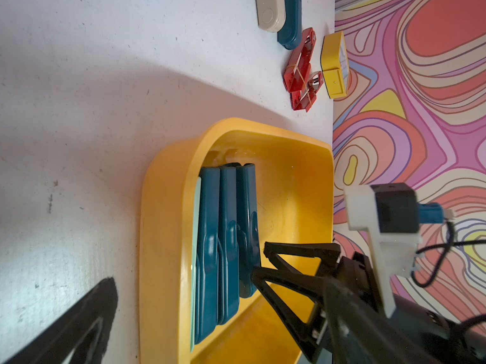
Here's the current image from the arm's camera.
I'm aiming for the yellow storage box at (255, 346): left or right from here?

right

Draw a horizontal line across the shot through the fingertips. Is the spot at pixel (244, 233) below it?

no

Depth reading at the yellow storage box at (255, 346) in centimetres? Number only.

25.1

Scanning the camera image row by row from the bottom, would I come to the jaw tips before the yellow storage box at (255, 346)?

no

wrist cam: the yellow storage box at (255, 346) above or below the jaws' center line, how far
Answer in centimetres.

down 19.9

